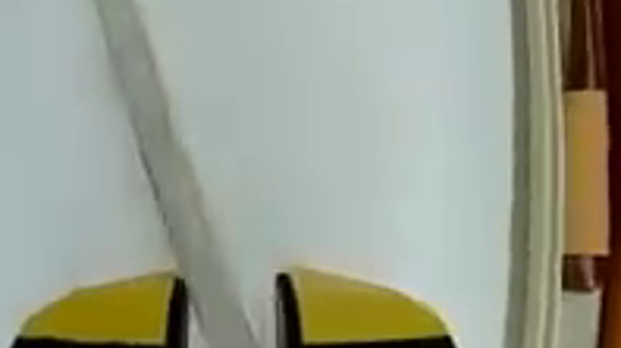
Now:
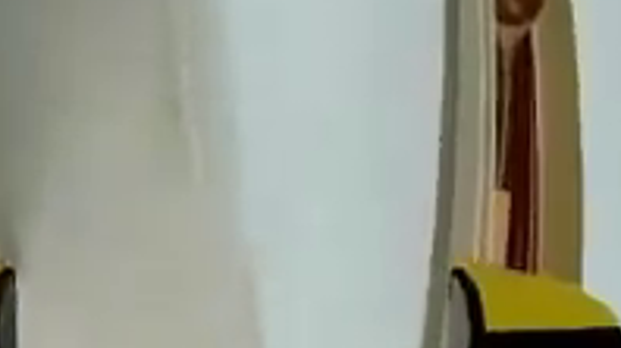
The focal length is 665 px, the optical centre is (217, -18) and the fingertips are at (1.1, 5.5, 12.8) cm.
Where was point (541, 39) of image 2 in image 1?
out of view
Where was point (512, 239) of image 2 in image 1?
[617, 147]
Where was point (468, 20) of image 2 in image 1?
out of view
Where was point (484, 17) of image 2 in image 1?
out of view
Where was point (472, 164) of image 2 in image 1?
[539, 65]
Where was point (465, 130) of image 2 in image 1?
[532, 29]
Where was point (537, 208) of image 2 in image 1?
out of view
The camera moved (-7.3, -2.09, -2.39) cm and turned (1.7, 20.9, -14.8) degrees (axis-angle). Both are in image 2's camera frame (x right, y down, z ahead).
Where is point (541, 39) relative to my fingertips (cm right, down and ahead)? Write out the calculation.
Same point in image 1: out of view, so can't triangulate
Depth ≈ 25.8 cm
Right of the camera ≈ 13.7 cm
Down from the camera ≈ 2.4 cm
From the fingertips = (right, down, depth) - fingertips = (13.7, 2.4, 25.8) - (1.1, 5.5, 12.8) = (12.6, -3.1, 13.0) cm
Between the fingers? no
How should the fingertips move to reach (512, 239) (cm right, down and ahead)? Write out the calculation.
Same point in image 1: (617, 147)
Lens distortion: noticeable, but triangulation still works here
With the camera's turn undone = (617, 147) rotated by (-1.7, -20.9, 14.8) degrees = (291, 204)
Disparity in x = 291 - 512 = -221 px
Pixels from centre = 291 - 217 = 74 px
Depth = (focal length * move right - pixels from centre * move ahead) / disparity = (665 * (-7.3) - 74 * (-2.39)) / (-221) = (-4854.5 - (-176.86)) / (-221) = -4677.64 / (-221) = 21.2 cm
Right of the camera ≈ 10.8 cm
Down from the camera ≈ 9.3 cm
From the fingertips = (right, down, depth) - fingertips = (10.8, 9.3, 21.2) - (1.1, 5.5, 12.8) = (9.7, 3.8, 8.4) cm
Between the fingers? no
